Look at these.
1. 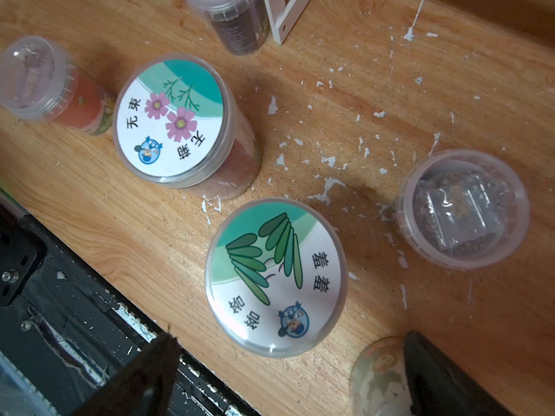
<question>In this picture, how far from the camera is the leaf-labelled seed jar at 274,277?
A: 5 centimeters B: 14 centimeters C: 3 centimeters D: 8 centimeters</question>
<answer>B</answer>
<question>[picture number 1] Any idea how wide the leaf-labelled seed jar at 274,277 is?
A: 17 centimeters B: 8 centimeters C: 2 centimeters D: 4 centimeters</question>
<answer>B</answer>
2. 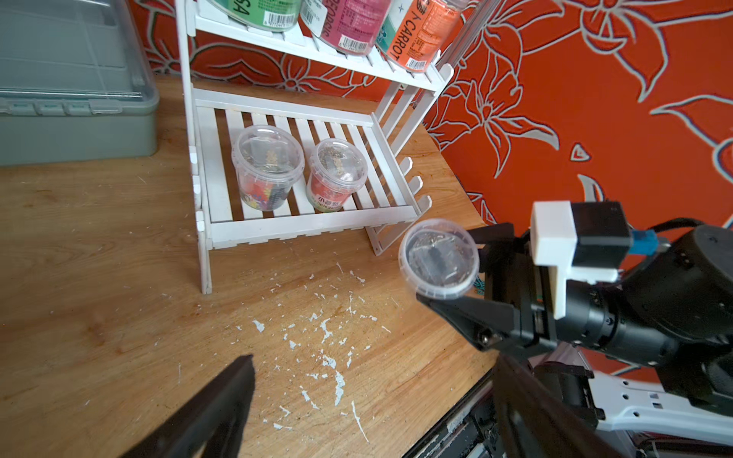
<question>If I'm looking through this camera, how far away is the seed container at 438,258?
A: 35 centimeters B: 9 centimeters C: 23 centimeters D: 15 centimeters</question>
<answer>C</answer>
